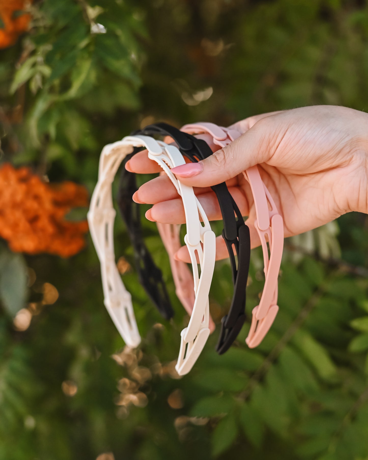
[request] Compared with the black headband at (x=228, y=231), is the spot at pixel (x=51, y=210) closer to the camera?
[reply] no
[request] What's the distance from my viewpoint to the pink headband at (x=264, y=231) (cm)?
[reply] roughly 31.6 cm
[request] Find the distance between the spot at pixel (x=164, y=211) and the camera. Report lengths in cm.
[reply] roughly 34.0 cm
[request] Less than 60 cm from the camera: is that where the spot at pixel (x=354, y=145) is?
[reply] yes
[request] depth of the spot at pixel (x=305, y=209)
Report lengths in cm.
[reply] roughly 37.3 cm
